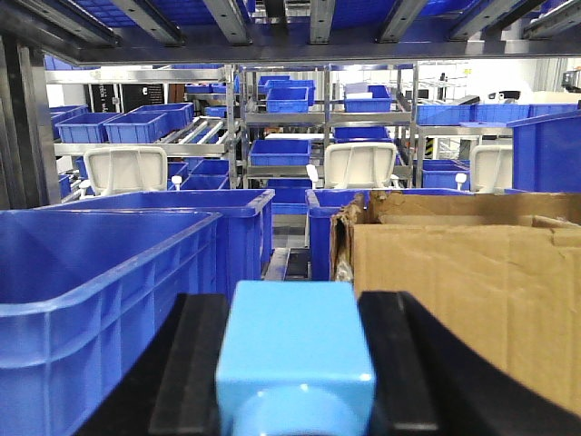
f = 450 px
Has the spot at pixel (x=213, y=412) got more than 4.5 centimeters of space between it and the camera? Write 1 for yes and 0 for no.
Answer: 1
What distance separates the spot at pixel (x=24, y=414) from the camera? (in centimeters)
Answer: Estimated at 22.8 centimeters.
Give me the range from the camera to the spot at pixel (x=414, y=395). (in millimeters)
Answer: The camera is 80 millimeters from the spot at pixel (x=414, y=395).
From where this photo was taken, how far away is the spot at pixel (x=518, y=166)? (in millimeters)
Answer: About 936 millimeters from the camera.
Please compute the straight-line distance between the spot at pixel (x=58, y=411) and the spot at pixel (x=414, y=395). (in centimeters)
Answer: It's about 23.0 centimeters.
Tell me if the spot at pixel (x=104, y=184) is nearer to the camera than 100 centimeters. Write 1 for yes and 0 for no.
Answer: 0
